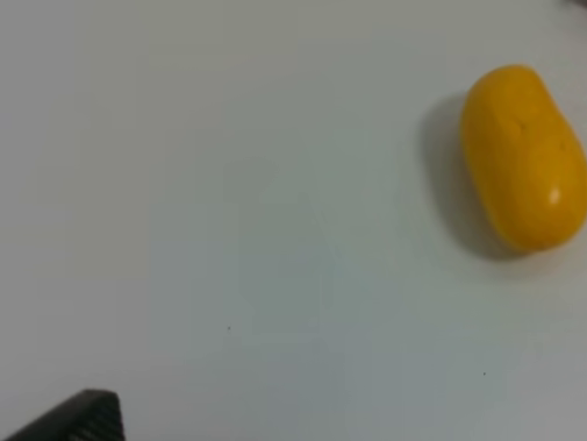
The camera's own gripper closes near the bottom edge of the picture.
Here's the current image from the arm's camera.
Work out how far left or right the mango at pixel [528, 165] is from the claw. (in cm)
7.4 centimeters right
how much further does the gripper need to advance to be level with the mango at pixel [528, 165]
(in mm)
246 millimeters
